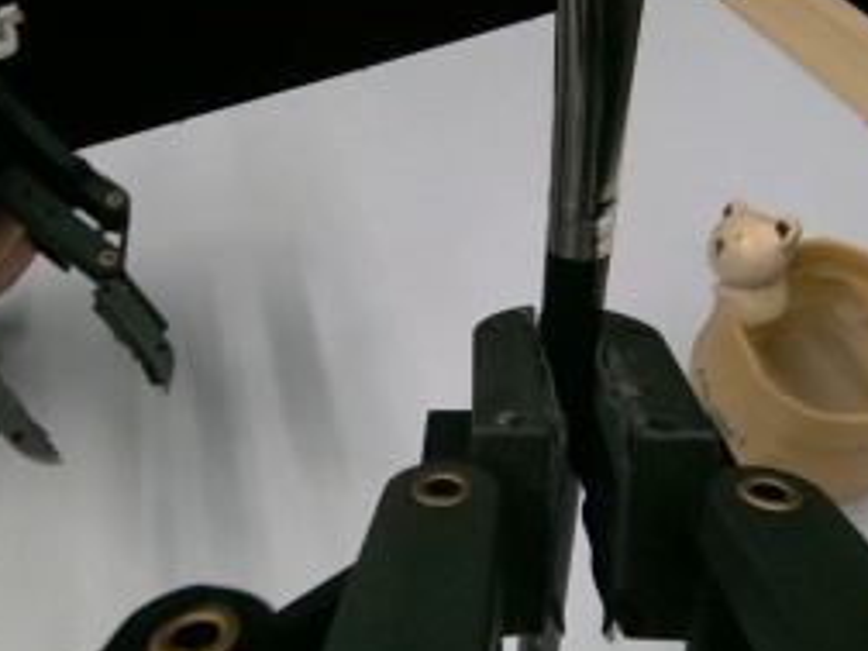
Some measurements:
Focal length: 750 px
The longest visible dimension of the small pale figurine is 0.03 meters.
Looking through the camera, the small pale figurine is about 0.24 meters away.
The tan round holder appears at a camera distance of 0.30 meters.
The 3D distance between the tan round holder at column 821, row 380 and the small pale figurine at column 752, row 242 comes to 0.09 meters.
